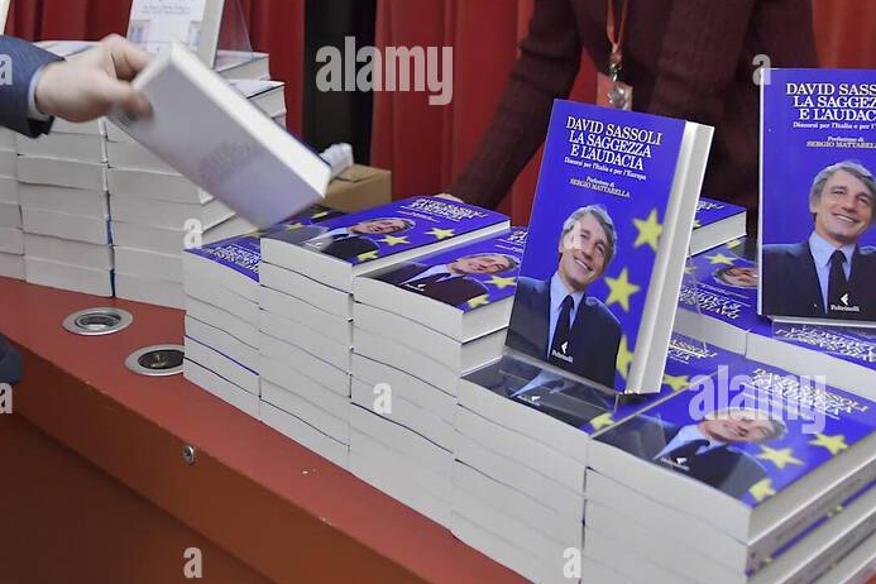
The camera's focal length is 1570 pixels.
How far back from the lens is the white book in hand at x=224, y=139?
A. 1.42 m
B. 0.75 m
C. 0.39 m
A
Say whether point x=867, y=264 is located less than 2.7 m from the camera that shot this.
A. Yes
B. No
A
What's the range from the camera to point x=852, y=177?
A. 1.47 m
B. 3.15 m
A
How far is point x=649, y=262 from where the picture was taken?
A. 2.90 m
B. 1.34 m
B
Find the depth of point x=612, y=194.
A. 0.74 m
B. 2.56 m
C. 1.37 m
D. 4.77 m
C
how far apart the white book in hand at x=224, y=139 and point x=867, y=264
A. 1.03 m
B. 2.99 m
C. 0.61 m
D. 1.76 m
C
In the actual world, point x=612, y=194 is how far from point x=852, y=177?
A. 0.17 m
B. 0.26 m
B
